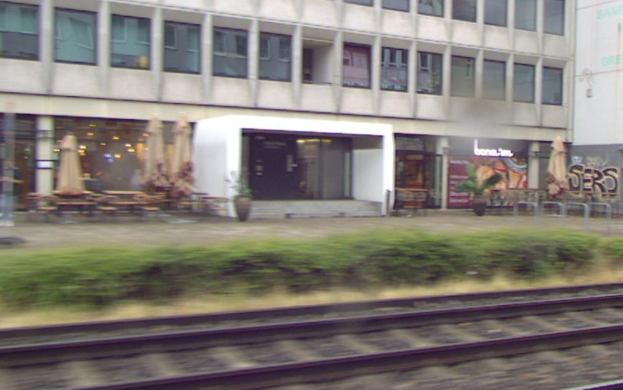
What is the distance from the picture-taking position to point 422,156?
33.3m

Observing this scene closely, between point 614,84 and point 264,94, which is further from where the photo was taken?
point 614,84

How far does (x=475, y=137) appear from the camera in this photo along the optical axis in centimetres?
3477

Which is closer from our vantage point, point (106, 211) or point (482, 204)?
point (106, 211)

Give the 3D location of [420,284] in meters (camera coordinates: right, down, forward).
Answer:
(1.44, 1.13, 9.88)

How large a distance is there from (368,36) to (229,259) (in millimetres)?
23848

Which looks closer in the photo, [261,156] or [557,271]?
[557,271]

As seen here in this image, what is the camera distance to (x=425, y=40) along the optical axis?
107 feet

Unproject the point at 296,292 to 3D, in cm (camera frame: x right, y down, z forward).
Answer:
(-18, 114, 908)

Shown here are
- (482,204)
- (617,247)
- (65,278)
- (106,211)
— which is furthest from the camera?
(482,204)

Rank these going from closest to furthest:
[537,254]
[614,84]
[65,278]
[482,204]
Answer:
[65,278] → [537,254] → [482,204] → [614,84]

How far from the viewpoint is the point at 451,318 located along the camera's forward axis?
8708 mm

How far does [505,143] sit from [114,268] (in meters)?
30.1

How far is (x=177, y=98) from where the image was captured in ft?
90.2

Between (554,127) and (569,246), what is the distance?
27089mm

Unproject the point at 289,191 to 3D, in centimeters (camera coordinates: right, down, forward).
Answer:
(-81, -11, 2859)

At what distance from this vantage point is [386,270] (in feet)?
32.3

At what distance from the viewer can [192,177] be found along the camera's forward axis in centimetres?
2296

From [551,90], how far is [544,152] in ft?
10.3

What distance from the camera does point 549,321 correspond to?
879cm

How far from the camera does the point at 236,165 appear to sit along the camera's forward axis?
2506 centimetres

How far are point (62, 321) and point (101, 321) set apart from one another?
0.36 m

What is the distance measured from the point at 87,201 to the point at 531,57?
22108 millimetres
